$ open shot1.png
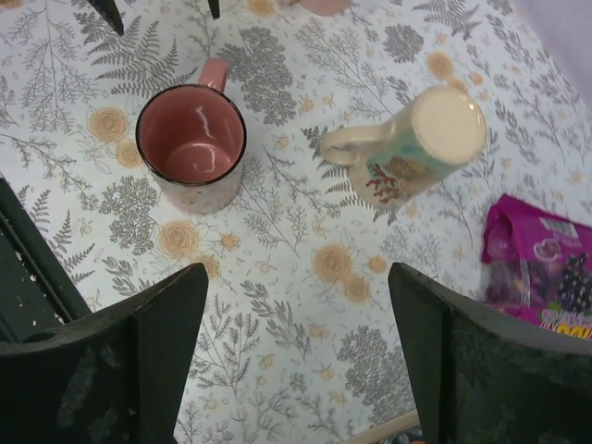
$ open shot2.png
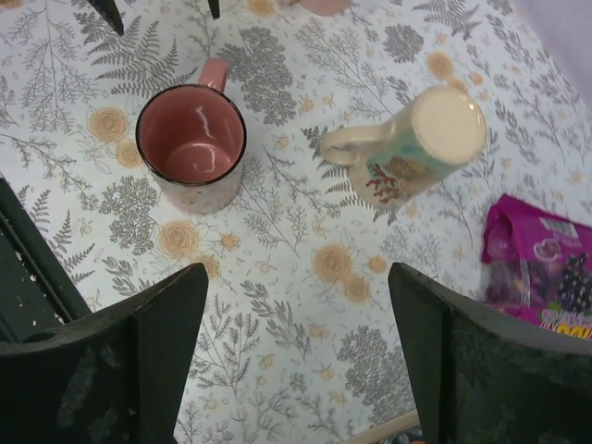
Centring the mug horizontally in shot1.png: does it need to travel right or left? left
